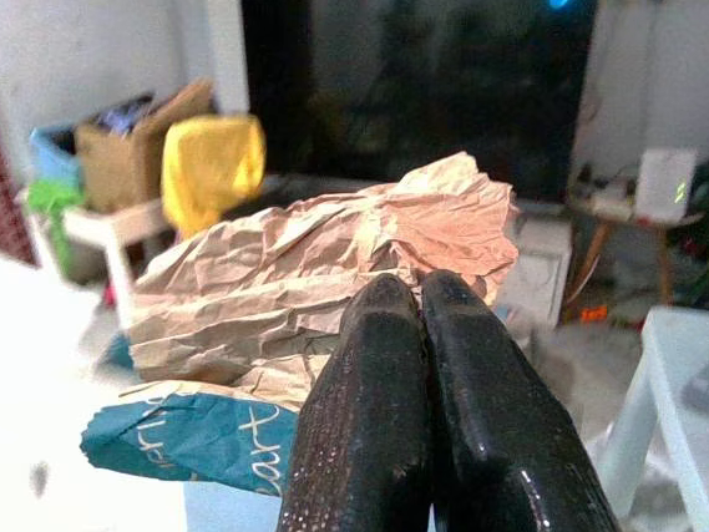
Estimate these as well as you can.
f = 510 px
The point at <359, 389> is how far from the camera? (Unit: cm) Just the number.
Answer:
6.1
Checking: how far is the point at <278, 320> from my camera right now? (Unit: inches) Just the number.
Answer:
4.8
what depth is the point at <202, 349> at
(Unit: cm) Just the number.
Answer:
12.3
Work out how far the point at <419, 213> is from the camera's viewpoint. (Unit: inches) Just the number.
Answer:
5.3
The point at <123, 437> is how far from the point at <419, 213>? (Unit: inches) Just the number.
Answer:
3.5
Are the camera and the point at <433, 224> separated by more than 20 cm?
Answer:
no
